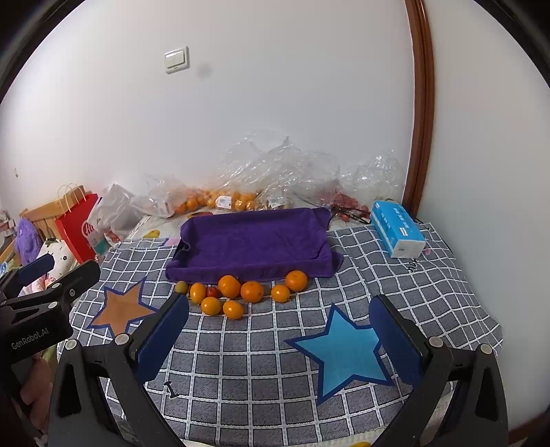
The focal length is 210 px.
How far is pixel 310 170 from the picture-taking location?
0.562 metres

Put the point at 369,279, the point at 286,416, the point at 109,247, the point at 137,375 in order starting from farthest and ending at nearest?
the point at 109,247
the point at 369,279
the point at 286,416
the point at 137,375

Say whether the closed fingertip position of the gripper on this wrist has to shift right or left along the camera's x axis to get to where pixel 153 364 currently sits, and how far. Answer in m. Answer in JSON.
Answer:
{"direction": "left", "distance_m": 0.054}

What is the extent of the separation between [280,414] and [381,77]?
837 mm

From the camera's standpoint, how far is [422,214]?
0.633 metres

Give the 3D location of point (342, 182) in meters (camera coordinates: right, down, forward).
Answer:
(0.196, -0.163, 0.627)

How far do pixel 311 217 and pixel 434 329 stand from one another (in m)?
0.378

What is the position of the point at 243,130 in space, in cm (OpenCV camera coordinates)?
(-11.1, -32.4, 59.9)

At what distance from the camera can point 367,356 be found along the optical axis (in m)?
0.261

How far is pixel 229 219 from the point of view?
0.551 m

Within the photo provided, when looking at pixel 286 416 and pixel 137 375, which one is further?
pixel 286 416

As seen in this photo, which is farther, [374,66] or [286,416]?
[374,66]

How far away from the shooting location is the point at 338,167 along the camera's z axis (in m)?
0.645

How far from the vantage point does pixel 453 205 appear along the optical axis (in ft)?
1.509

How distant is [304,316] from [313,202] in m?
0.345

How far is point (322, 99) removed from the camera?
1.760 feet

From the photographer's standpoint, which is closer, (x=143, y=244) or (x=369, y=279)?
(x=369, y=279)

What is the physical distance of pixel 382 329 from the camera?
91mm

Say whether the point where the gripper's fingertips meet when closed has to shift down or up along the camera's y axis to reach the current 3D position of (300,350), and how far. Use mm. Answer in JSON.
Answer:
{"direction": "down", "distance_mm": 135}

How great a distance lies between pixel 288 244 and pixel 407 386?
0.379m

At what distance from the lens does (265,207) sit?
59.9 cm

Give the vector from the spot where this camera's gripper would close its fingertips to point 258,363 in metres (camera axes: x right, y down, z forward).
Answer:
(-0.031, 0.150, 0.135)

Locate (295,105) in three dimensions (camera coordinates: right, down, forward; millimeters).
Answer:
(49, -388, 552)

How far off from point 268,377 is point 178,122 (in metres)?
0.729

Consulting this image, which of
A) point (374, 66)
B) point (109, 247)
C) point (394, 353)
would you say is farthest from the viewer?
point (109, 247)

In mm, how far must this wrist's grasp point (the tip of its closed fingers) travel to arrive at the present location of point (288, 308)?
238

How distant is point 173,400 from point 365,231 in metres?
0.528
